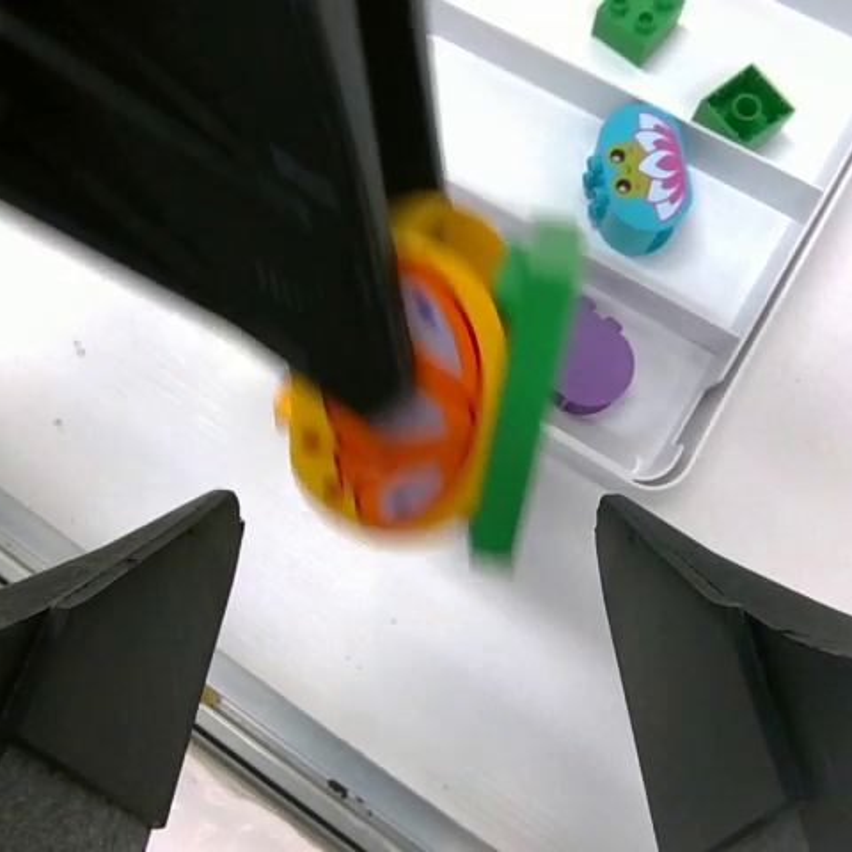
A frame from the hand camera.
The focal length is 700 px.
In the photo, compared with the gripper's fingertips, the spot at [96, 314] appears higher.
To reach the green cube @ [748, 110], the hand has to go right.
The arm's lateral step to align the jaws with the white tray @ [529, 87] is 5.0 cm to the right.
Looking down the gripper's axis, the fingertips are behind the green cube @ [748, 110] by 25.5 cm.
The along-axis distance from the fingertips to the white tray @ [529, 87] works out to 28.8 cm.
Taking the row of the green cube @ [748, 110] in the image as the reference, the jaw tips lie below it.
